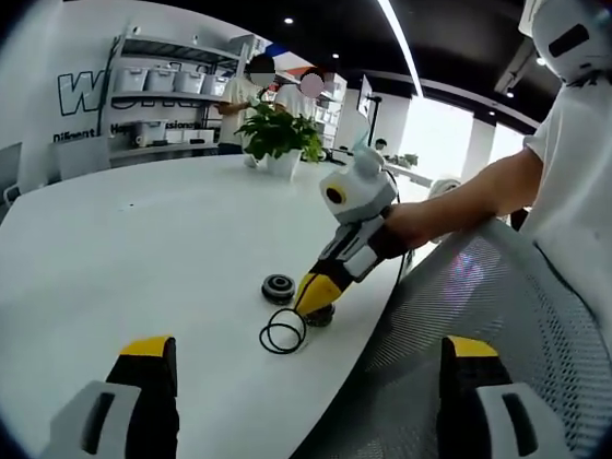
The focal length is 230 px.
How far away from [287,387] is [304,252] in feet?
0.862

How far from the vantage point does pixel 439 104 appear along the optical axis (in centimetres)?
440.6

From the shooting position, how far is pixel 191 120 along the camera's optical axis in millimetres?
2533

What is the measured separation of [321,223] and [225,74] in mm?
3181

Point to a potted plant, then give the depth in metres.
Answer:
[279, 139], 0.887 metres

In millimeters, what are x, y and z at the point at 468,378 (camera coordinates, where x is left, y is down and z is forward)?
(-61, 57, 58)

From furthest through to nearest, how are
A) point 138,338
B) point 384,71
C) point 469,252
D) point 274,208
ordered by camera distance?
1. point 384,71
2. point 274,208
3. point 469,252
4. point 138,338

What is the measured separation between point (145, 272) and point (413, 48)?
16.757ft

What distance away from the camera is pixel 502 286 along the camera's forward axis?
0.510ft

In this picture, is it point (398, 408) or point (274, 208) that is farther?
point (274, 208)

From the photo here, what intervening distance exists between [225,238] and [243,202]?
21.3cm

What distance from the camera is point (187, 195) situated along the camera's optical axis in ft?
1.943

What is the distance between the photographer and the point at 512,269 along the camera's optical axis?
0.159 meters

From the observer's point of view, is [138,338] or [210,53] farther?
[210,53]

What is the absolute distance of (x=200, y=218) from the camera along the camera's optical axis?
474mm

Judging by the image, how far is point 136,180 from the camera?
65.3cm

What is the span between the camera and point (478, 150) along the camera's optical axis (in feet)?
13.777

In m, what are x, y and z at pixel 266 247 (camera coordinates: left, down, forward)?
(0.072, 0.032, 0.411)
